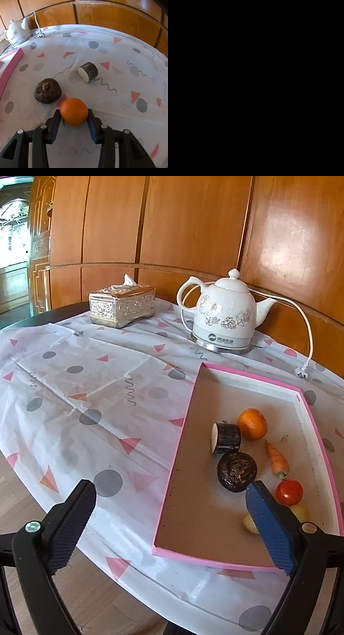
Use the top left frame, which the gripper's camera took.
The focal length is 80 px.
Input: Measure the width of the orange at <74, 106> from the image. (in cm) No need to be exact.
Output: Around 3 cm, I'd say.
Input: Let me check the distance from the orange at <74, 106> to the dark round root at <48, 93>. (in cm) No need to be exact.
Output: Straight line: 5 cm.
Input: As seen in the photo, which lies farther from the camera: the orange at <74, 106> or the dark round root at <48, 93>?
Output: The dark round root sits farther back.
